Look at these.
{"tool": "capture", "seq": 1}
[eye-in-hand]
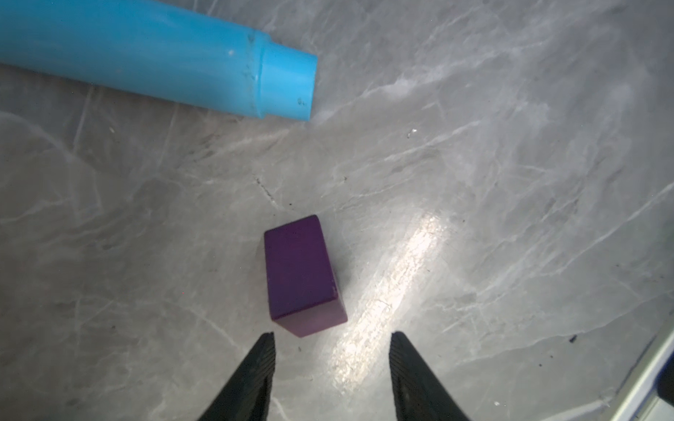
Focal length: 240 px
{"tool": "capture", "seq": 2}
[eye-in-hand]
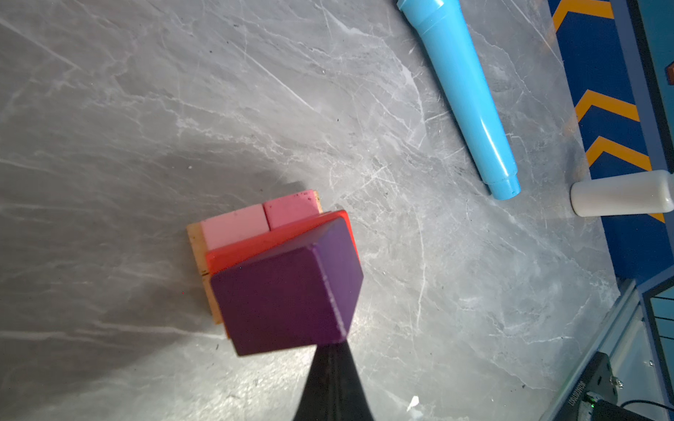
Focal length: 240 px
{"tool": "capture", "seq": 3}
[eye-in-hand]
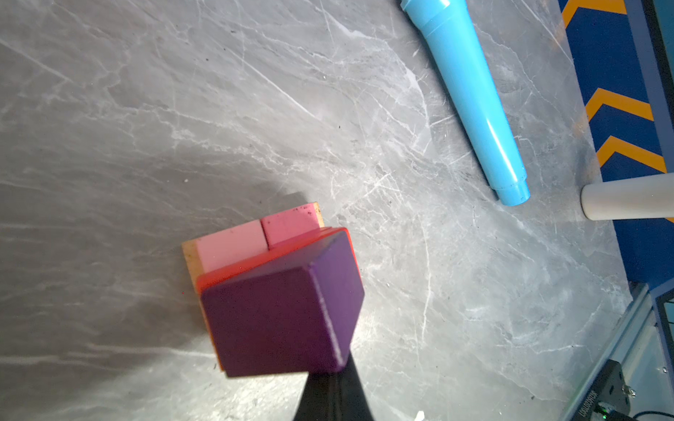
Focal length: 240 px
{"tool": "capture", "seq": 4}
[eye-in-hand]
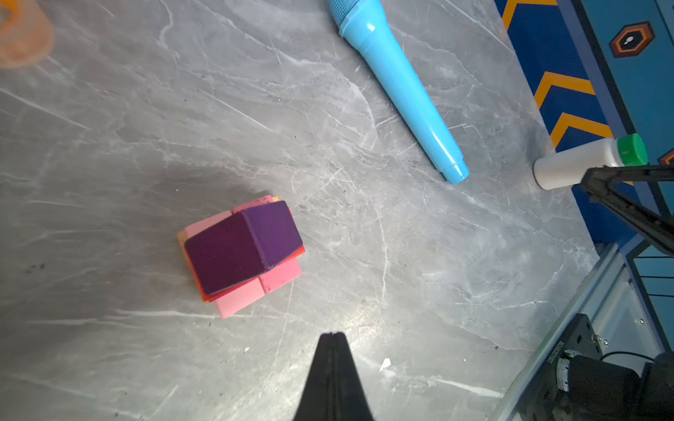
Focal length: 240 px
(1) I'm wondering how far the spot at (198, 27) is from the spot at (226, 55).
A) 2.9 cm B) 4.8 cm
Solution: A) 2.9 cm
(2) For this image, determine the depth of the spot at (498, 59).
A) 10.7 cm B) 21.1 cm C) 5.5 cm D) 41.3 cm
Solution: D) 41.3 cm
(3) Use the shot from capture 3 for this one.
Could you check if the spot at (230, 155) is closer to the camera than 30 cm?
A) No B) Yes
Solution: B) Yes
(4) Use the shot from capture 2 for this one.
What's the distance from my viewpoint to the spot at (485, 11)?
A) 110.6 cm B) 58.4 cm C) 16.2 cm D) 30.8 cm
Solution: D) 30.8 cm
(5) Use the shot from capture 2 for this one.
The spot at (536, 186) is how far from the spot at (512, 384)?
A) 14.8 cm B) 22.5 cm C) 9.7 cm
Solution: B) 22.5 cm
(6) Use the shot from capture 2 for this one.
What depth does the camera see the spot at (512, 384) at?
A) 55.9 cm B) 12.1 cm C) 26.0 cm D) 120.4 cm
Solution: C) 26.0 cm
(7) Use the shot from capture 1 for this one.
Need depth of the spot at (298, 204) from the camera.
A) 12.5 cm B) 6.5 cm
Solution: A) 12.5 cm
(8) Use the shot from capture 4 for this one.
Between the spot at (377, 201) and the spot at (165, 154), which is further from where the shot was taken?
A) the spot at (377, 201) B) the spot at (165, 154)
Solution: A) the spot at (377, 201)
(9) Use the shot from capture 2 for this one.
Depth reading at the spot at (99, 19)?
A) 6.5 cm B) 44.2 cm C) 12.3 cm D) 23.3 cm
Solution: C) 12.3 cm
